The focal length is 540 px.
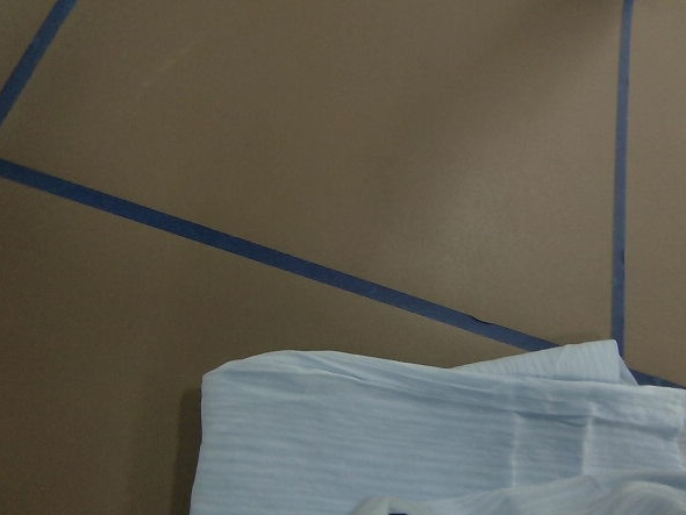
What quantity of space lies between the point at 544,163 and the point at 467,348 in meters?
0.146

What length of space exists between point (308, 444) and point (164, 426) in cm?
6.9

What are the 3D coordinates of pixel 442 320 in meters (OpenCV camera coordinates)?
(0.056, 0.035, 0.305)

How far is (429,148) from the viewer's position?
345mm

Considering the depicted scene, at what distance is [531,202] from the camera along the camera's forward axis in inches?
13.75

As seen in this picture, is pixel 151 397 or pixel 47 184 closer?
pixel 151 397

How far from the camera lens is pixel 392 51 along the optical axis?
36.5cm

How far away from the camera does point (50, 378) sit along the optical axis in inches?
9.91

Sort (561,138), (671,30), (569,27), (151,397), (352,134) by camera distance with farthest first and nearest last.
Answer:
1. (671,30)
2. (569,27)
3. (561,138)
4. (352,134)
5. (151,397)

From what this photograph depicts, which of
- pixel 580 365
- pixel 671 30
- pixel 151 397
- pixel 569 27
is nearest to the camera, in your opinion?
pixel 151 397

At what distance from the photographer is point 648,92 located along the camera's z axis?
1.341 feet

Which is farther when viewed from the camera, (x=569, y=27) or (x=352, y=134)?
(x=569, y=27)

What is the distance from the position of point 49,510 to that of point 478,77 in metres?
0.352

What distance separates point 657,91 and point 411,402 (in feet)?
1.045

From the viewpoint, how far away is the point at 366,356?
0.935 feet

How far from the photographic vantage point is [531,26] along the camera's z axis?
405 millimetres

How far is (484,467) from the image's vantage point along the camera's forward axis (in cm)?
27.7

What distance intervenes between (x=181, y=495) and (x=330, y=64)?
26.4cm

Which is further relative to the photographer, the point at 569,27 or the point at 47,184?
the point at 569,27

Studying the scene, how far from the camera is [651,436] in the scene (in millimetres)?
304

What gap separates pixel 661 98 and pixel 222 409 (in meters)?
0.388

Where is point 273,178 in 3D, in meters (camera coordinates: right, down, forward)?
(-0.040, -0.046, 0.313)

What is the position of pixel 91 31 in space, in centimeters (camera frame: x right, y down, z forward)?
(-14.9, -13.3, 31.8)
